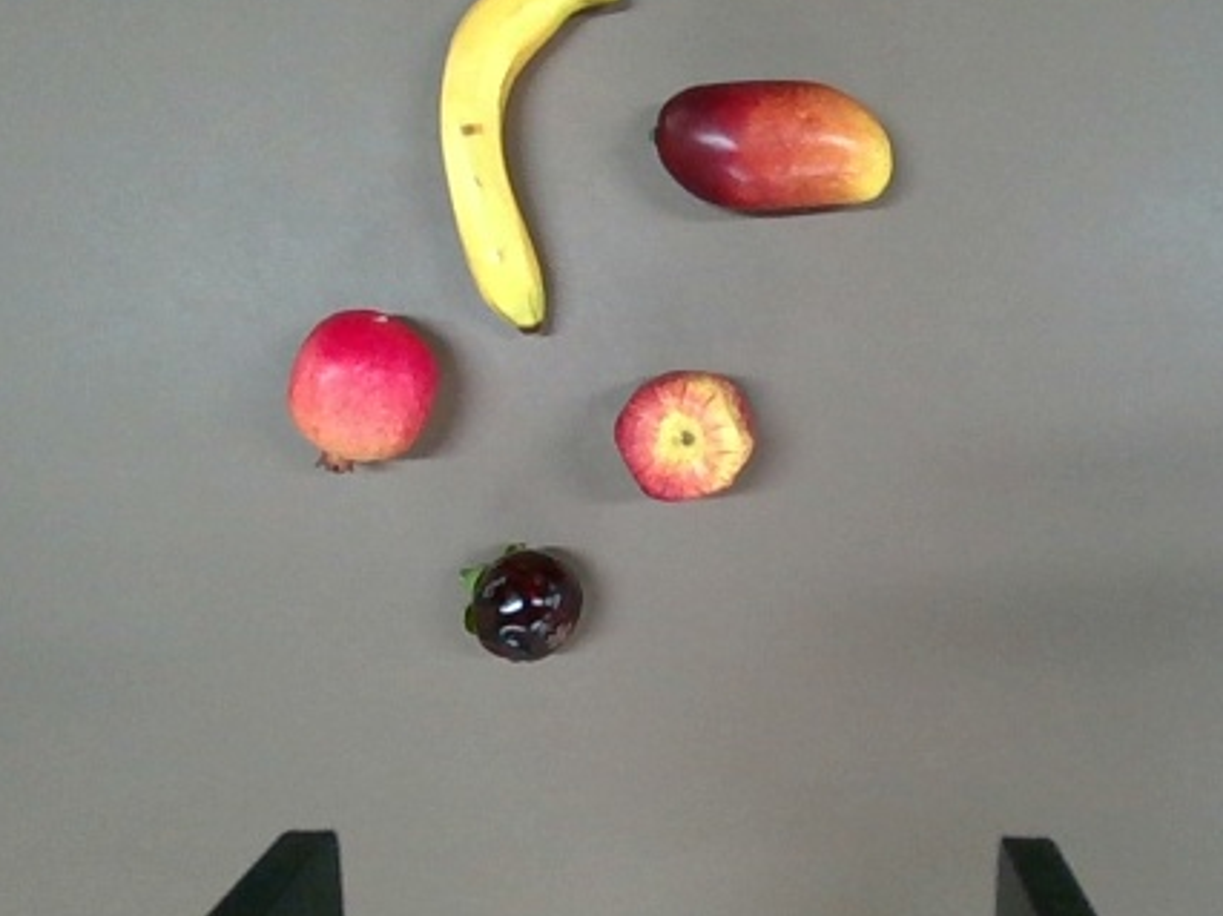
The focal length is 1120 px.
Q: Relative position in the image: is the oblong red-and-yellow mango-like fruit @ (750, 145) right or left of the banana?
1: right
2: left
A: 1
Q: Is the oblong red-and-yellow mango-like fruit @ (750, 145) positioned on the right or on the left of the small dark fruit @ (521, 598), as seen in the image?
1: right
2: left
A: 1
Q: Someone wants to drag the oblong red-and-yellow mango-like fruit @ (750, 145) to the plain red round fruit @ (363, 377). Do they drag it right or left in the picture?
1: right
2: left
A: 2
Q: To get the banana to the small dark fruit @ (521, 598), which way does it have to go in the frame: down or up?
1: up
2: down
A: 2
Q: Going by the picture alone, is the small dark fruit @ (521, 598) up or down from the plain red round fruit @ (363, 377)? Choose one.
1: down
2: up
A: 1
Q: Which way does the oblong red-and-yellow mango-like fruit @ (750, 145) have to go in the picture to reach the small dark fruit @ (521, 598)? Up or down?
1: down
2: up
A: 1
Q: Does the width of the plain red round fruit @ (363, 377) fall short of 18 cm?
1: Yes
2: No
A: 1
